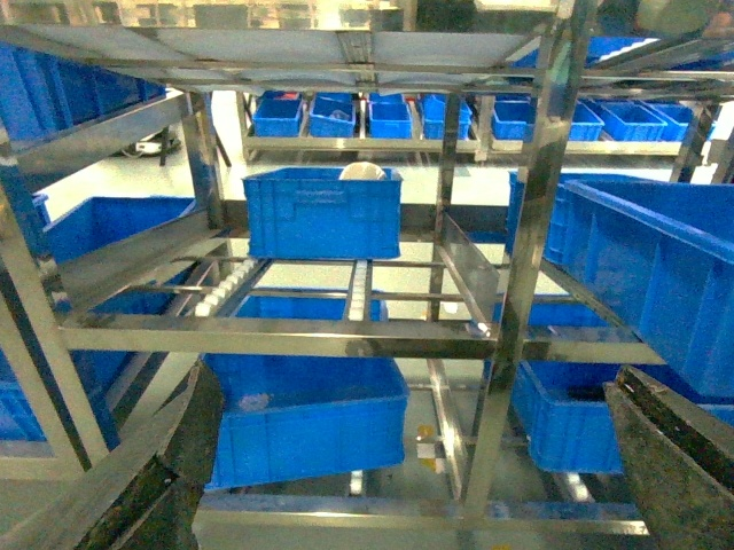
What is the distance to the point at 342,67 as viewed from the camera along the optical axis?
71.3 cm

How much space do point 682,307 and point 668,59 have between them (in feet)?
1.16

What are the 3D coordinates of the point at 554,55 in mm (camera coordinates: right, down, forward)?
(177, -232, 461)

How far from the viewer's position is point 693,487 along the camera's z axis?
7.8cm

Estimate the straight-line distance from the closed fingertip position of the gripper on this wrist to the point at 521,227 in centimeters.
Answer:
49.7

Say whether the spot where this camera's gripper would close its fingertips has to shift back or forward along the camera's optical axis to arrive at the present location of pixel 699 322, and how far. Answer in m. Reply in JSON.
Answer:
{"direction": "forward", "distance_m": 0.412}

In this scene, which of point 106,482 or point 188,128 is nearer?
point 106,482

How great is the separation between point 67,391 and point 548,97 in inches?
30.70

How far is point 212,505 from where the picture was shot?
0.87 meters

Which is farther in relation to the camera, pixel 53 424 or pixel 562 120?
pixel 53 424

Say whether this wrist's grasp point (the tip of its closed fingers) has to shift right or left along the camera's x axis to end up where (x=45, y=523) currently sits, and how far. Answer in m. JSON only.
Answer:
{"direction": "left", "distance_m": 0.053}

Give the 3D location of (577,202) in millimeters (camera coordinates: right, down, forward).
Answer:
(363, -154, 842)

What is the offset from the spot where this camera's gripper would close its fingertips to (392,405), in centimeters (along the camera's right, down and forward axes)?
(2.0, 20.7, 79.7)

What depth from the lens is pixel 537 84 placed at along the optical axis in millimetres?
496

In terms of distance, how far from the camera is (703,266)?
50.6cm

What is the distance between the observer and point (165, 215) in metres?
1.40

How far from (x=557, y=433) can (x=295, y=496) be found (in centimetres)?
52.9

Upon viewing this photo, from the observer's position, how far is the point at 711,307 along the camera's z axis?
0.50m

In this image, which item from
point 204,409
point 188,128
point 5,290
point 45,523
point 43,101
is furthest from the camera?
point 188,128

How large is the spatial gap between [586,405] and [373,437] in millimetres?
416

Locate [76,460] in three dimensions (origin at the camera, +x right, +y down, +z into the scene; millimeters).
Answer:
(-517, 299, 792)

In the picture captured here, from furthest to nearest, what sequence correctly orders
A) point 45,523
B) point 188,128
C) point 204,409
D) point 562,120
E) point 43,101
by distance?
point 188,128 > point 43,101 > point 562,120 > point 204,409 > point 45,523

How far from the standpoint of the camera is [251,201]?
92.0 centimetres

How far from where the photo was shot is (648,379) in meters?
0.09

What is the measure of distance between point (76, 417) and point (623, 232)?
2.929ft

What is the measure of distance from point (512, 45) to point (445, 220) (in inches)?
28.53

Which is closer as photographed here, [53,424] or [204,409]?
[204,409]
